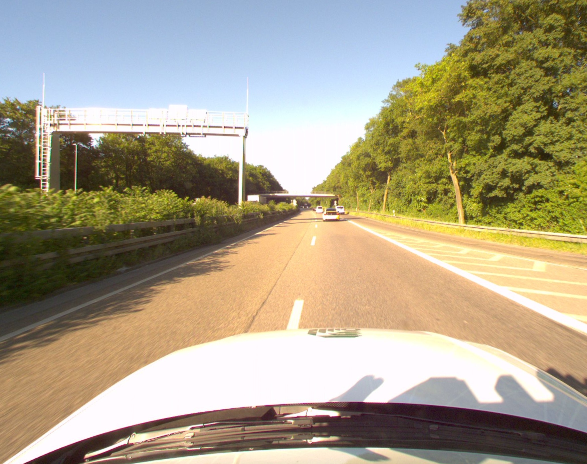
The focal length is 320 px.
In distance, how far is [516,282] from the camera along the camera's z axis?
5911 millimetres

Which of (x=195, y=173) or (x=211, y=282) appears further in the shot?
(x=195, y=173)

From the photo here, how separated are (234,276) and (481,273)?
215 inches

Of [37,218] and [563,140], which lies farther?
[563,140]

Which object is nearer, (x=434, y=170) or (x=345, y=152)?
(x=434, y=170)

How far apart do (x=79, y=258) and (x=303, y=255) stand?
18.6 feet

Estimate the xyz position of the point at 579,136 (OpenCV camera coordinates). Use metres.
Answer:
(14.01, -4.57, 13.93)

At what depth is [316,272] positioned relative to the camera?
7.69 meters

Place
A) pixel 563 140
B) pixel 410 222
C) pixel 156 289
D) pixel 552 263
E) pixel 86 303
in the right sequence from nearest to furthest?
1. pixel 86 303
2. pixel 156 289
3. pixel 552 263
4. pixel 563 140
5. pixel 410 222

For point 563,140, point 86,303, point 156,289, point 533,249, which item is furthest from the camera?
point 563,140

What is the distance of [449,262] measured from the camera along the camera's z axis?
8.22 metres

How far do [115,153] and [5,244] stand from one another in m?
60.4

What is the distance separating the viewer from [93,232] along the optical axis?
8.25 m

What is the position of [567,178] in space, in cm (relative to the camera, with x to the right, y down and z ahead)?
(1380, -261, 1459)

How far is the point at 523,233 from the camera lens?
14203mm

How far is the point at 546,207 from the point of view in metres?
14.9

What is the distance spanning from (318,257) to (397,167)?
115 feet

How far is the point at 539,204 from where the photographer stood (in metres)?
15.6

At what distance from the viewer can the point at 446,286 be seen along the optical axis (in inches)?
231

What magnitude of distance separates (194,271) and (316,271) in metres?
3.04

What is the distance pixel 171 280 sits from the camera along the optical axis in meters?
7.45

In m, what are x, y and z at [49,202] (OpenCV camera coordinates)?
(-4.63, -0.60, 6.79)

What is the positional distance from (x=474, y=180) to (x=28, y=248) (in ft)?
69.8
